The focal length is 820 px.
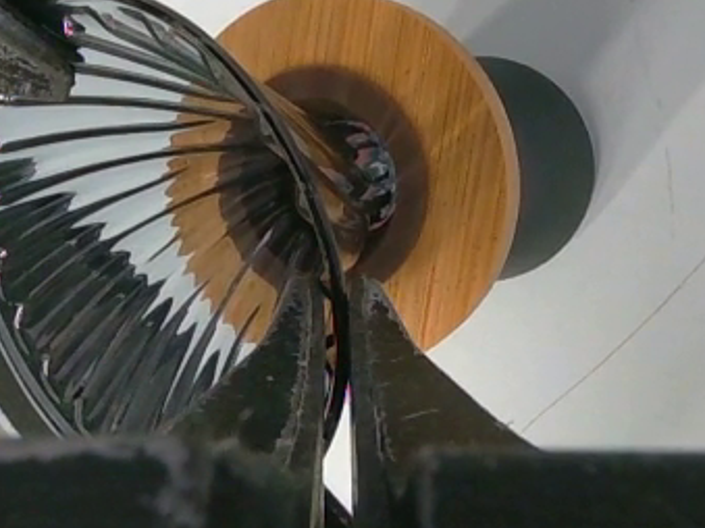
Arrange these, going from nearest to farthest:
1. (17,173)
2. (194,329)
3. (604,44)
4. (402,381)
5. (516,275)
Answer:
(402,381), (17,173), (194,329), (604,44), (516,275)

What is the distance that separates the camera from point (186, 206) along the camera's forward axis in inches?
8.23

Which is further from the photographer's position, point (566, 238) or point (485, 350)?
point (485, 350)

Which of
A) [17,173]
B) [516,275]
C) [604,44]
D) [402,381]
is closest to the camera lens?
[402,381]

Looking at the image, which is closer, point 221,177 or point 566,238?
point 221,177

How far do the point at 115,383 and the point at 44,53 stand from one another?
0.08 metres

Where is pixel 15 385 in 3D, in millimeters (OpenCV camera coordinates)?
(-199, 71, 484)

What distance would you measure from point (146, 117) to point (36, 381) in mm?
66

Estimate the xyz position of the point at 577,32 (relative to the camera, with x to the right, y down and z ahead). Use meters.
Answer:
(0.087, -0.090, 0.309)

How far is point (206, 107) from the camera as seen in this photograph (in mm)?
190

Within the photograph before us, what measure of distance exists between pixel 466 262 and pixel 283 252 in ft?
0.17

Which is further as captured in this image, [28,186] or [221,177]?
[221,177]

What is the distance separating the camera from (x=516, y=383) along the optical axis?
346mm

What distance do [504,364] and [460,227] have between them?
16.5cm

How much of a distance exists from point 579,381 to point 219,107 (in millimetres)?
206

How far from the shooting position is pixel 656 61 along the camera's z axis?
0.976 ft

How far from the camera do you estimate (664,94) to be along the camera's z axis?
0.30 m

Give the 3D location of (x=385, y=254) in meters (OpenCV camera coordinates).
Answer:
(0.008, -0.003, 0.204)

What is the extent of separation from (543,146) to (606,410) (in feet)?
0.36

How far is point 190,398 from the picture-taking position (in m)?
0.20

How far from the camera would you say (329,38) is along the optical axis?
0.662ft

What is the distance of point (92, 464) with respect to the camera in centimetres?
3.5

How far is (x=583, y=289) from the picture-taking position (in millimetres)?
326
